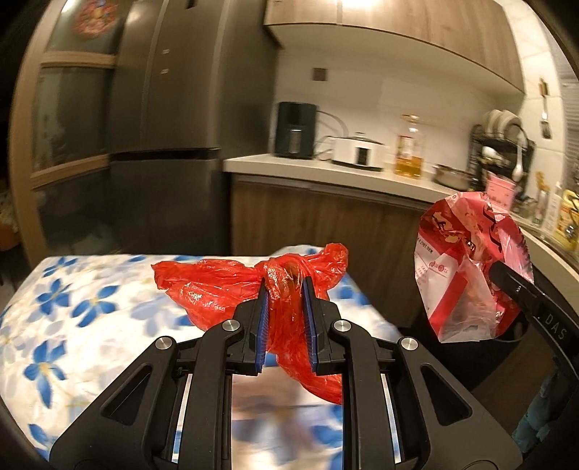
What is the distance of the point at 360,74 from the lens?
104.2 centimetres

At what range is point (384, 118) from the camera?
1.108 meters

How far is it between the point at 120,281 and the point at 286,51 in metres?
1.488

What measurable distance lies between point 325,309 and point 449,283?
13.4 centimetres

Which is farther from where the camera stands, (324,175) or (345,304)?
(324,175)

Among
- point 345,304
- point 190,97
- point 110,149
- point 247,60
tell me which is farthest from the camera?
point 110,149

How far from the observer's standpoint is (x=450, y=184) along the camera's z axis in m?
0.937

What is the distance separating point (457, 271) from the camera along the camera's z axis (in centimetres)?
14.1

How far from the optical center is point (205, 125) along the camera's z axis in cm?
68.1

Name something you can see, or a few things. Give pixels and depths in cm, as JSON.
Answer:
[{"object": "wood-fronted kitchen counter", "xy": [325, 173], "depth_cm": 77.4}, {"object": "red-and-white printed plastic wrapper", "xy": [460, 274], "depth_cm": 13.8}]

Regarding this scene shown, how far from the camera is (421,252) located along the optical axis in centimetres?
18.8

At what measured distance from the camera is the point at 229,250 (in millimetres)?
1006

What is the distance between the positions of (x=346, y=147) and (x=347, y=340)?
1.019 m

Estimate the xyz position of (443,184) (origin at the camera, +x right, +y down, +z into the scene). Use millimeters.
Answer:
(868, -251, 977)

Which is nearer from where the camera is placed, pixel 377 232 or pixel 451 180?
pixel 377 232

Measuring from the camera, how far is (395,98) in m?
1.042

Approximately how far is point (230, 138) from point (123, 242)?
2.878 ft

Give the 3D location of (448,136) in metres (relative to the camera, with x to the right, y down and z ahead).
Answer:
(1.029, -0.595, 1.030)
